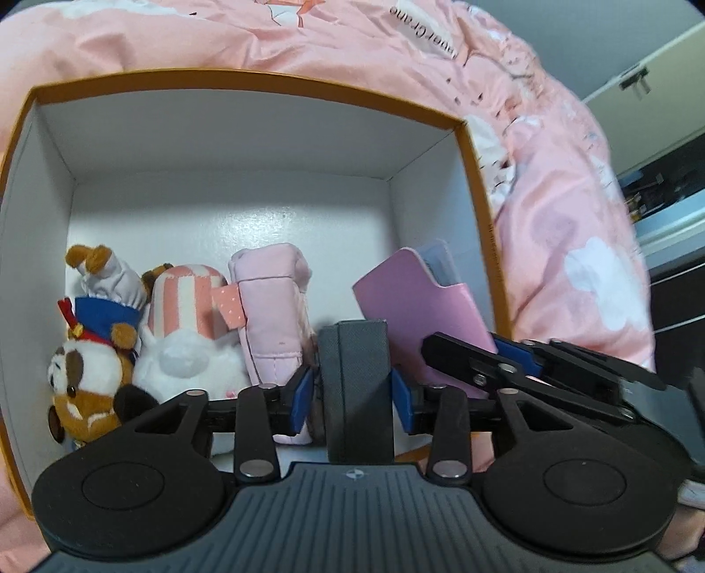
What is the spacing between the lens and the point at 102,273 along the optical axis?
14.8cm

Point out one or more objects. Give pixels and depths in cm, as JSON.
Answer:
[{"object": "grey case", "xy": [356, 388], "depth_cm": 13.6}, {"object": "pink pouch", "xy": [273, 318], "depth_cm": 16.3}]

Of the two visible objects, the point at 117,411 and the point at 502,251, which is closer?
the point at 117,411

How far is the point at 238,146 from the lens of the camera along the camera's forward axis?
0.704 ft

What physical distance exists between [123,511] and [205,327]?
0.134m

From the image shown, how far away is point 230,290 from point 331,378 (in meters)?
0.075

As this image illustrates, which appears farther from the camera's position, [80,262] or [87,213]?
[87,213]

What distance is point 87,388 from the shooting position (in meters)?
0.128

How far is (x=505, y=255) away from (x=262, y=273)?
304mm

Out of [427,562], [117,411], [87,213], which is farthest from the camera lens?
[87,213]

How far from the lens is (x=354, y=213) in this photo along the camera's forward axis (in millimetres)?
293

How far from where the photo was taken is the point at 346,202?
0.951 feet

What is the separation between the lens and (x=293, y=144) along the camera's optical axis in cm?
22.7

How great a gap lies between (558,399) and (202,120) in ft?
0.802

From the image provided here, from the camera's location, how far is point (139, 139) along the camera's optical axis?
168 millimetres

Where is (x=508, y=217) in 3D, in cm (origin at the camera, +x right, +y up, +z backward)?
(19.6, 10.0, -38.0)

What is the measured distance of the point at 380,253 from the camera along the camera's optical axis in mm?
298

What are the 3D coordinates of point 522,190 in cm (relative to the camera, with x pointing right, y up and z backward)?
(22.7, 14.3, -38.9)
